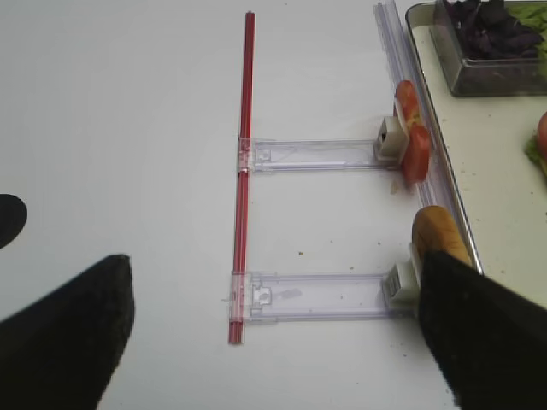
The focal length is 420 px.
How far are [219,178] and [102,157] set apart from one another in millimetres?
118

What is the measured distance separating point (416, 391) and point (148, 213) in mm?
254

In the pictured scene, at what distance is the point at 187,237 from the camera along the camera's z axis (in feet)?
1.18

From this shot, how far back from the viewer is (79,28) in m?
0.52

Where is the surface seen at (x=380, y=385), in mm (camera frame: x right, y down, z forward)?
(74, 139, 294)

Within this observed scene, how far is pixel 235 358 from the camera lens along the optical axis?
0.30 meters

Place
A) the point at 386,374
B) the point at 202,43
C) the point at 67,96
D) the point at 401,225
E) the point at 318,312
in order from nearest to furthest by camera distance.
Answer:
the point at 386,374
the point at 318,312
the point at 401,225
the point at 67,96
the point at 202,43

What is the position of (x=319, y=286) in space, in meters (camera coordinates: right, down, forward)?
(0.035, 0.080, 0.333)

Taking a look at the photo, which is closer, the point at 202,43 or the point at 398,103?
the point at 398,103

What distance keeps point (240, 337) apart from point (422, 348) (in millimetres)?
230

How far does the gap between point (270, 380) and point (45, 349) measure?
252mm

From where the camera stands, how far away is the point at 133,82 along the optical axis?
46.2cm

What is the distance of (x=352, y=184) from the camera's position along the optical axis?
15.14 inches

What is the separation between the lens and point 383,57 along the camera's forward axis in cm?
47.7

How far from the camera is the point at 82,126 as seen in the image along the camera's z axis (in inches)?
16.89

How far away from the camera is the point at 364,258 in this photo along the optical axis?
0.34 metres

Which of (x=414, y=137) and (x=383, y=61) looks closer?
(x=414, y=137)

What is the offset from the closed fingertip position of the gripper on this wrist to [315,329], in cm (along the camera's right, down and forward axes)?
(3.0, 8.0, 19.4)

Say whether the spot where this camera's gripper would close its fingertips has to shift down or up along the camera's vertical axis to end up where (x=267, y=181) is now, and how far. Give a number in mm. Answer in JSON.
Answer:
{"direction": "up", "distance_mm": 32}

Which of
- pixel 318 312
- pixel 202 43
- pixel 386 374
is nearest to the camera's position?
pixel 386 374

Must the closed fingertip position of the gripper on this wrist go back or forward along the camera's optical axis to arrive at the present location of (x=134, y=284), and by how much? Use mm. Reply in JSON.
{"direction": "back", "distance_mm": 18}

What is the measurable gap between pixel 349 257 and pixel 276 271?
62mm

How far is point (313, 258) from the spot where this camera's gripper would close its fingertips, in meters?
0.23

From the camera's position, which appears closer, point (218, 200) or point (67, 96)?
point (218, 200)

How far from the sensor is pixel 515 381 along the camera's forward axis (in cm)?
6.6

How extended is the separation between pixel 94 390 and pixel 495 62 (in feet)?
1.43

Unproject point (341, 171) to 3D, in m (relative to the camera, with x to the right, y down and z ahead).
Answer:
(0.063, -0.013, 0.393)
